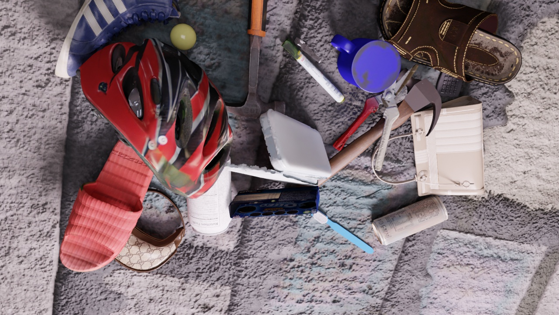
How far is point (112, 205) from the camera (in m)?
0.625
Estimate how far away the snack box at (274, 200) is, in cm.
70.1
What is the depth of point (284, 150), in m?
0.594
